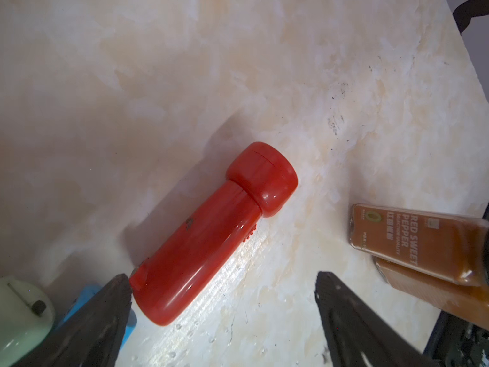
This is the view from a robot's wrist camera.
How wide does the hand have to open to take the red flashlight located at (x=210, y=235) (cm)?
3.5 cm.
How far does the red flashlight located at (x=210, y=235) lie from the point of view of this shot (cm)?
13.1 cm.
